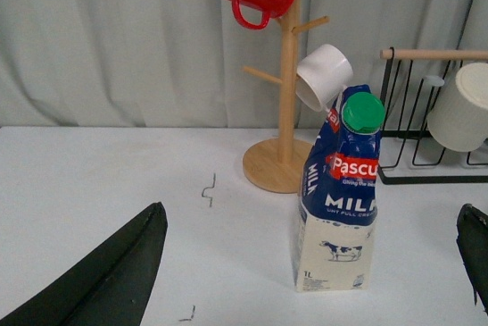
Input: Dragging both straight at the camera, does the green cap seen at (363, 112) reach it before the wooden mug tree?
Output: Yes.
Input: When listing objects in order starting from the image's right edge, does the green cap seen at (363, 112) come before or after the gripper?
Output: Before.
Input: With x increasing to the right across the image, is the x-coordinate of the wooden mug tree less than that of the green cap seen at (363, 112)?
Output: Yes.
